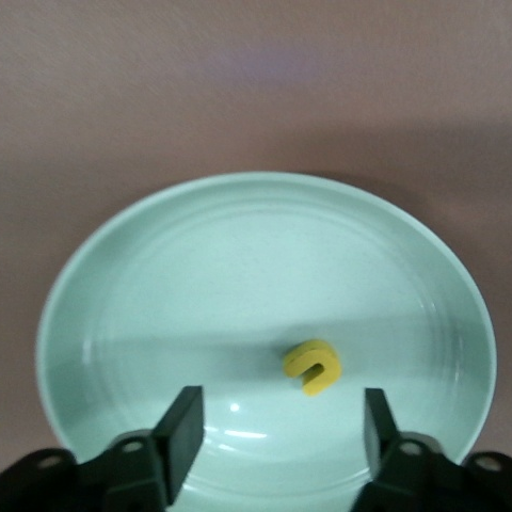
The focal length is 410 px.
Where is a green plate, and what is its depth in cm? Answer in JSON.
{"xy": [223, 271], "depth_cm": 18.4}
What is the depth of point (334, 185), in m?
0.150
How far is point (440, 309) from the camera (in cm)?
18.6
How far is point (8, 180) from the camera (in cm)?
17.0
